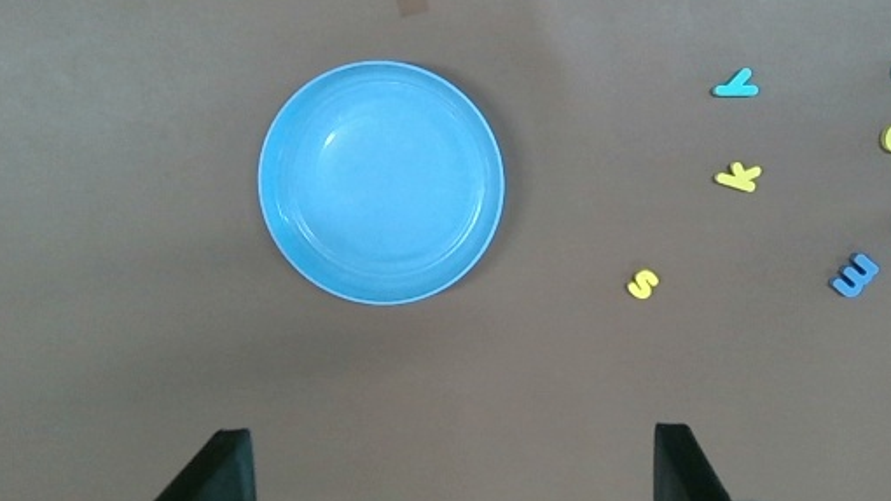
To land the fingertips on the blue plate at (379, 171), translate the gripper 89mm left, 37mm up and 400mm forward.
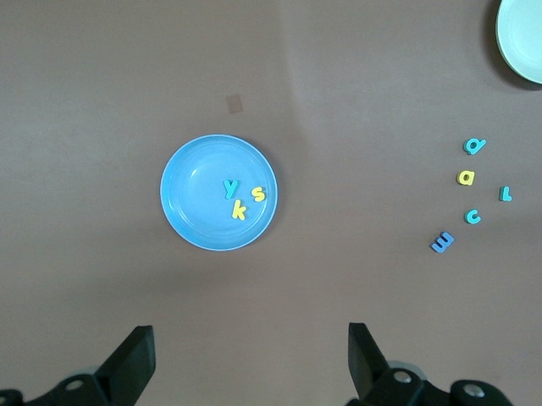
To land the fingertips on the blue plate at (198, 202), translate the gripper 121mm left, 33mm up and 414mm forward.
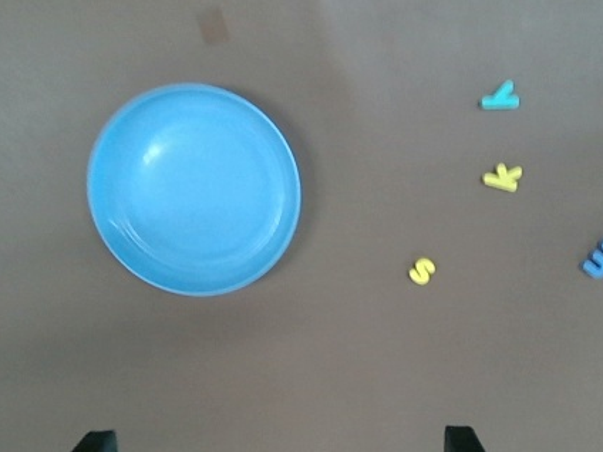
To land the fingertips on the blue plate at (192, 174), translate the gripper 111mm left, 84mm up and 371mm forward.
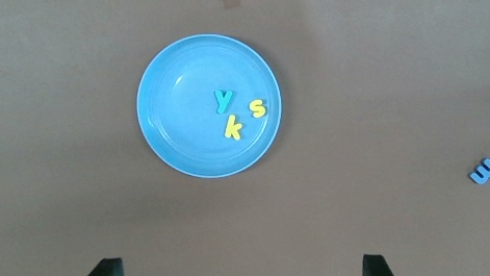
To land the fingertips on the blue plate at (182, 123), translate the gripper 115mm left, 10mm up and 410mm forward.
